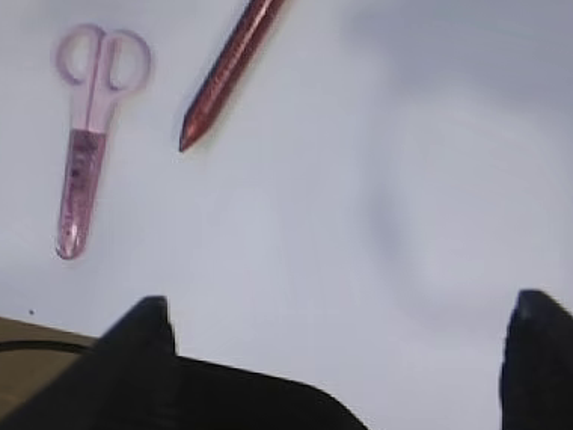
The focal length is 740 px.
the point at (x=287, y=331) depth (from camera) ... 0.370 m
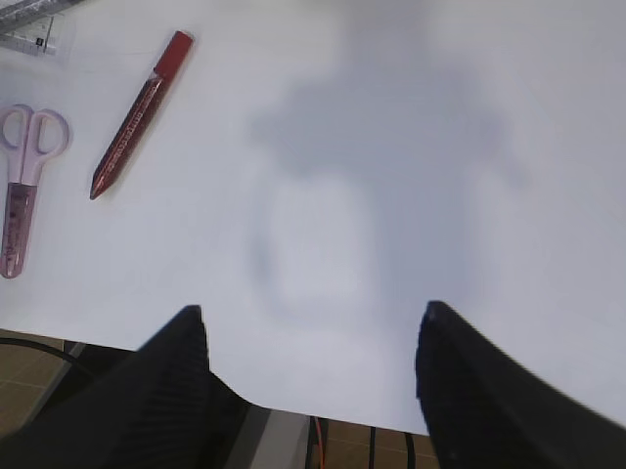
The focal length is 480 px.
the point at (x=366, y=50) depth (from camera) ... 0.326 m
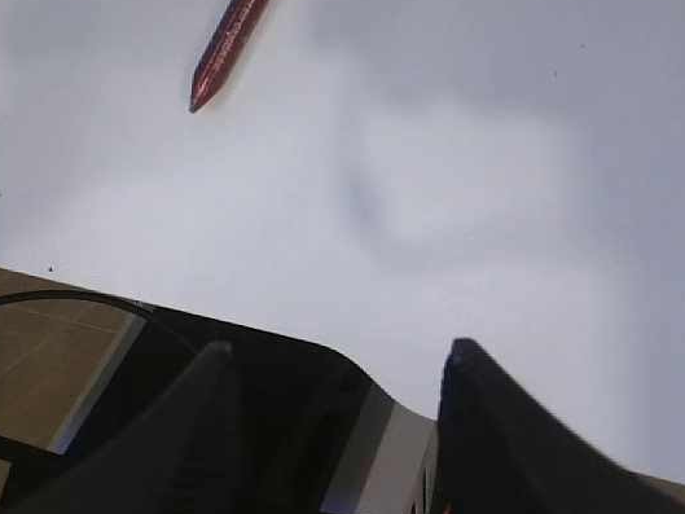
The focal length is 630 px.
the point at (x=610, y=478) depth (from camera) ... 0.075 m
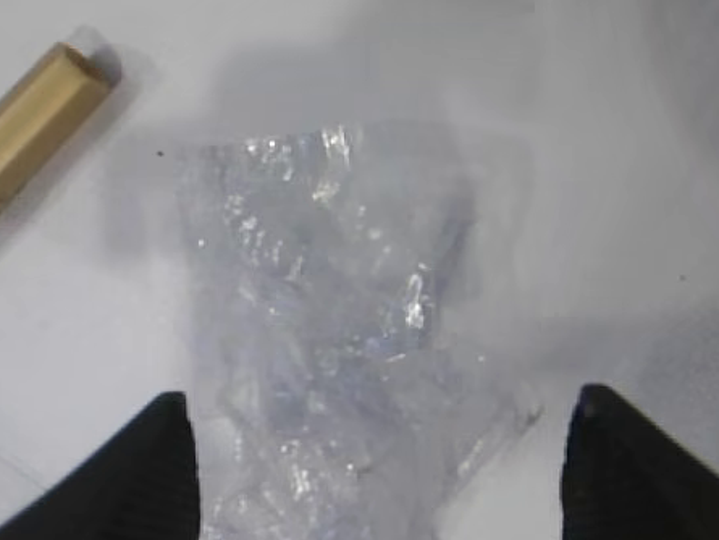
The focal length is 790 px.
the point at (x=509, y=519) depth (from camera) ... 0.159 m
